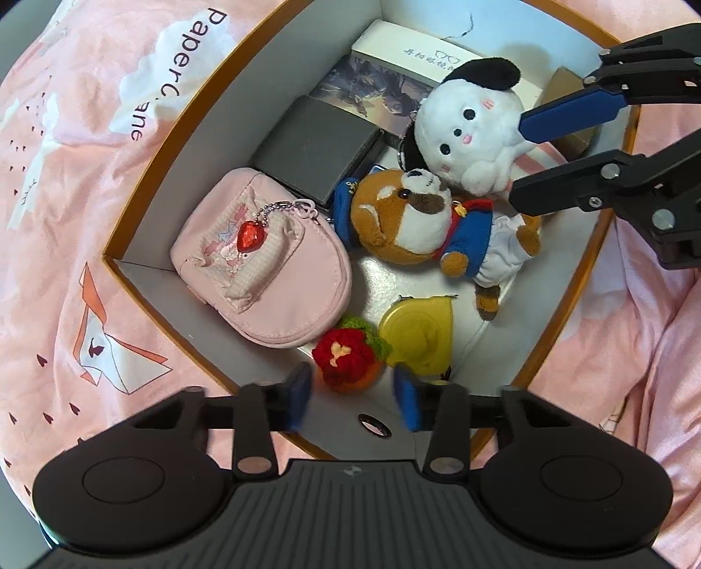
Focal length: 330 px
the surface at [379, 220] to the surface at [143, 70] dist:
11.9 inches
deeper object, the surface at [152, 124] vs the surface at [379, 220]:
the surface at [152, 124]
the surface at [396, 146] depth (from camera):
8.9 inches
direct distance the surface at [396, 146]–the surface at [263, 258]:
5.1 inches
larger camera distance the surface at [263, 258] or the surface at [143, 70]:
the surface at [143, 70]
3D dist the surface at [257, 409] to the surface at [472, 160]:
6.9 inches
